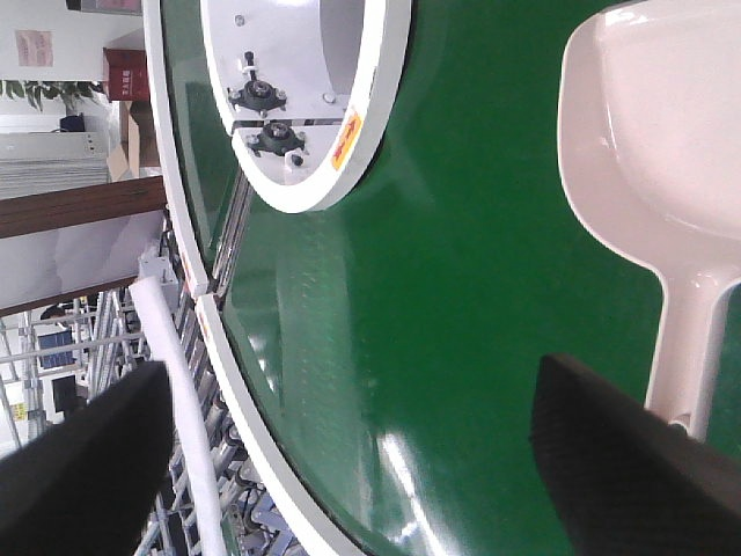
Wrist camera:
Prompt: Sideways, where's the handle seen at (696,300) compared to the fingertips? (Unit: millimetres) Reply in plain English.
Response: My estimate is 183 millimetres to the right.

Prompt: find the forward offset of the handle seen at (696,300) from the fingertips along the gripper's axis
(Unit: millimetres) Reply in plain English.
Response: 173 millimetres ahead.

